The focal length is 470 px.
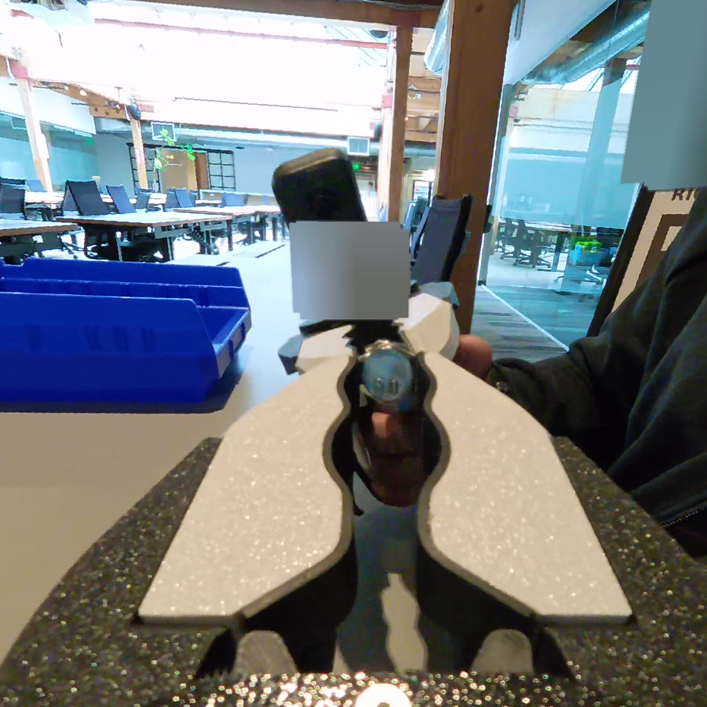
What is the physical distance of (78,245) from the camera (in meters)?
4.66

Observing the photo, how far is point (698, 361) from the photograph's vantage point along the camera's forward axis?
0.25 metres

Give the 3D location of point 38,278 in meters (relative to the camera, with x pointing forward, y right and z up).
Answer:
(0.608, -0.376, 0.083)

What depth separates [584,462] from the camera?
8.6 cm

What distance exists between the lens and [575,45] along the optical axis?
14.528 ft

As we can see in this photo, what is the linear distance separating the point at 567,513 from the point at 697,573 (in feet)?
0.07

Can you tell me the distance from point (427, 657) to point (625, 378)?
0.905 feet

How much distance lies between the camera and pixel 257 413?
104 mm

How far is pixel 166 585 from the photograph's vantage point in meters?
0.07

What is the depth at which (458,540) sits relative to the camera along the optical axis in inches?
2.76

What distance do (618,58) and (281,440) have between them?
5383 mm

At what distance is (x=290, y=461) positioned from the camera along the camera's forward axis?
0.292 feet

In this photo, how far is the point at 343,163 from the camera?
263 millimetres

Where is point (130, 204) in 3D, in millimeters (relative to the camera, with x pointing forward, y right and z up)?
(5401, -2357, 1533)

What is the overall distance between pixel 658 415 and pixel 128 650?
0.960 ft

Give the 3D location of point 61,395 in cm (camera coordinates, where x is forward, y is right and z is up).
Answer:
(45.0, -26.6, -4.4)
